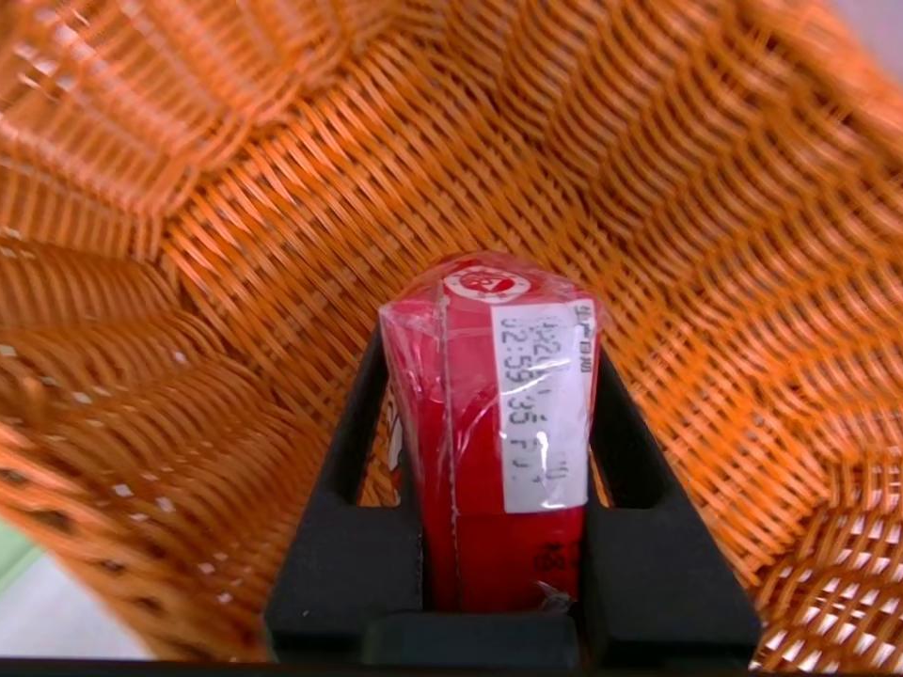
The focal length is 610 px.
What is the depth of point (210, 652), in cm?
11.5
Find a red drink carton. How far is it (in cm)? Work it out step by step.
Pixel: (492, 422)
Edge pixels: (408, 447), (591, 418)
Size in pixels = √((591 - 408)² + (447 - 418)²) = 185 px
Real size ≈ 2.2 cm
Distance = focal length × real size / size in pixels = 610 × 2.2 / 185 = 7.3 cm
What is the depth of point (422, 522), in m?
0.075
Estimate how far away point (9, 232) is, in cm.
14.6
